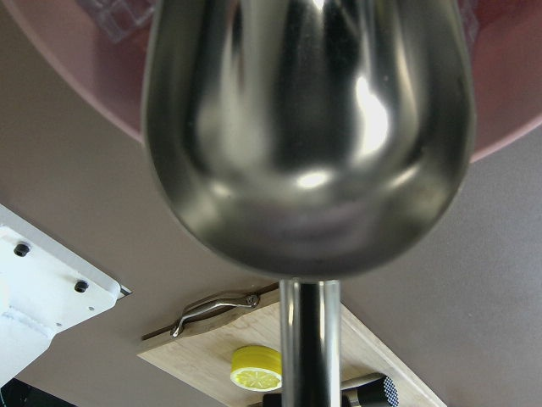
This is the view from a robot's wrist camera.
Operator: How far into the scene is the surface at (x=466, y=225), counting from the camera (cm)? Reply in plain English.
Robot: From the viewpoint of this photo, the surface at (x=466, y=225) is 29.4 centimetres away.
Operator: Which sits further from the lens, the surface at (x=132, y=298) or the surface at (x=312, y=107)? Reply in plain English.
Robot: Between the surface at (x=132, y=298) and the surface at (x=312, y=107), the one that lies farther from the camera is the surface at (x=132, y=298).
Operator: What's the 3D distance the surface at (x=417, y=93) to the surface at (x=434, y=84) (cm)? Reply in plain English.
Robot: distance from the surface at (x=417, y=93) to the surface at (x=434, y=84) is roughly 0.6 centimetres
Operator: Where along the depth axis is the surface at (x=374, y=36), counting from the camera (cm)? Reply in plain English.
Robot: The z-distance from the camera to the surface at (x=374, y=36) is 9.2 centimetres.
